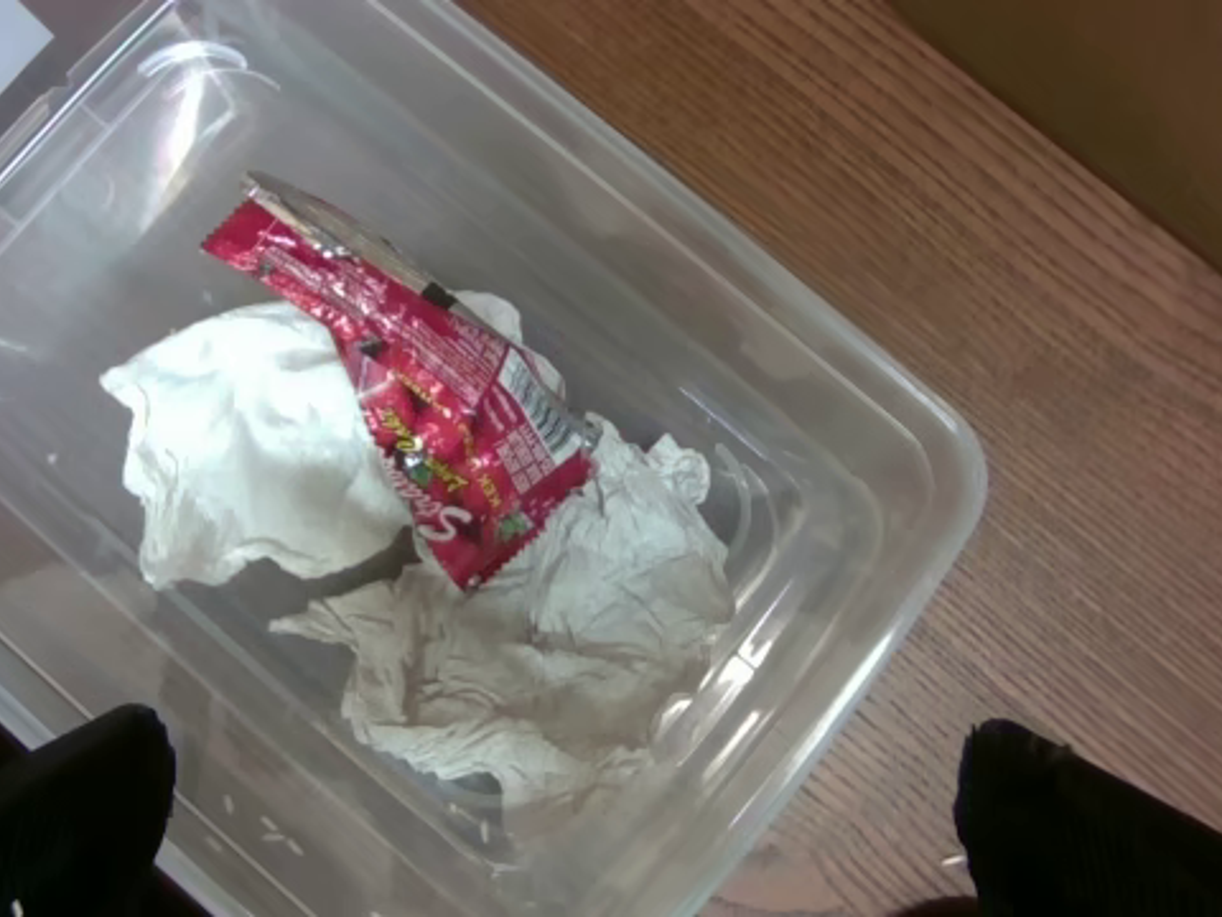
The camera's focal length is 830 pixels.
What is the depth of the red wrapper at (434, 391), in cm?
24.3
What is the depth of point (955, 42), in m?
0.301
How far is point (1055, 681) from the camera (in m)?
0.280
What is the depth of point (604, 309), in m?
0.291
